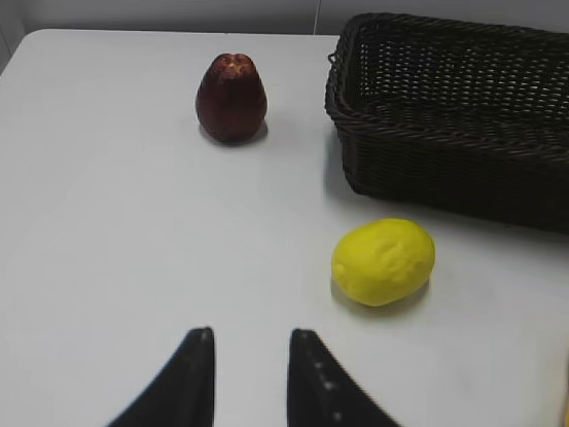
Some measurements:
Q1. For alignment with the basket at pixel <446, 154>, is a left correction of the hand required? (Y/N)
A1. N

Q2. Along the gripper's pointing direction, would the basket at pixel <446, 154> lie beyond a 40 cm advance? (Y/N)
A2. N

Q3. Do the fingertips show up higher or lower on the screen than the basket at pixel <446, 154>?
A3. lower

